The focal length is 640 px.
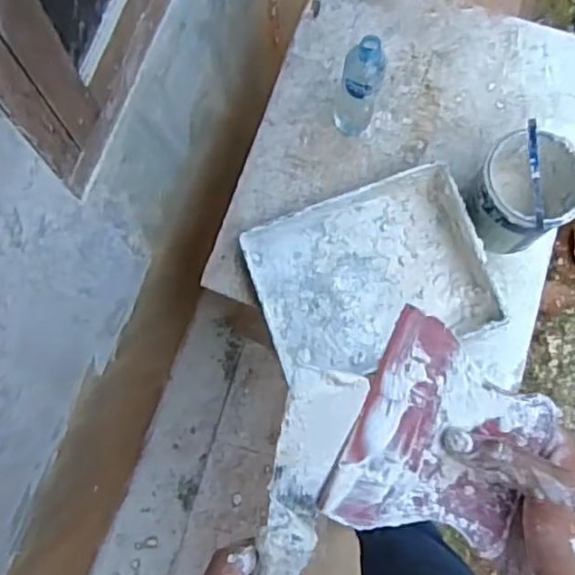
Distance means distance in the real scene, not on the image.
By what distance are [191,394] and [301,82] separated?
76.7cm

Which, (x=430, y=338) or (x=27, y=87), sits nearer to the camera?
(x=430, y=338)

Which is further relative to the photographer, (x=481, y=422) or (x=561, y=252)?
(x=561, y=252)

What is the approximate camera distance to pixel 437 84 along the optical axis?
3.772ft

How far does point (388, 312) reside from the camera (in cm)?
103.0

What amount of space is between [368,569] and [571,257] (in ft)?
3.84

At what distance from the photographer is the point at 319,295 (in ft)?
3.38

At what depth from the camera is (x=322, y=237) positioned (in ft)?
3.40

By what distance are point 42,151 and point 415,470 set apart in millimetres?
561

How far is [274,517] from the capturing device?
1.122 ft

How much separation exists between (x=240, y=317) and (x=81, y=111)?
833 mm

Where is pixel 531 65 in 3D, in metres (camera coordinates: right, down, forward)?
(0.449, -0.409, 1.161)

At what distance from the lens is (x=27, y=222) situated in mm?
723

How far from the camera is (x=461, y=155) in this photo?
1.11m

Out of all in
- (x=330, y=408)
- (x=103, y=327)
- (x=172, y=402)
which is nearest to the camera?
(x=330, y=408)

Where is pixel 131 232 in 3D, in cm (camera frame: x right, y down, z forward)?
(-24.6, -8.7, 101.2)

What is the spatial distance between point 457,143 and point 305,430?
35.24 inches

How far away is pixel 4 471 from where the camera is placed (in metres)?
0.83

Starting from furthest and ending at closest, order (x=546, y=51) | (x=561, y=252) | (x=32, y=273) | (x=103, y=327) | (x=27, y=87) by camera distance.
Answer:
1. (x=561, y=252)
2. (x=546, y=51)
3. (x=103, y=327)
4. (x=32, y=273)
5. (x=27, y=87)

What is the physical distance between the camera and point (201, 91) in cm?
114.0

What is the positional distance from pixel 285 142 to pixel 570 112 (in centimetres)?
51.7

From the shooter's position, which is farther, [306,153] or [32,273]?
[306,153]

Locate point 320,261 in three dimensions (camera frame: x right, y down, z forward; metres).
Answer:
(0.053, -0.043, 1.033)
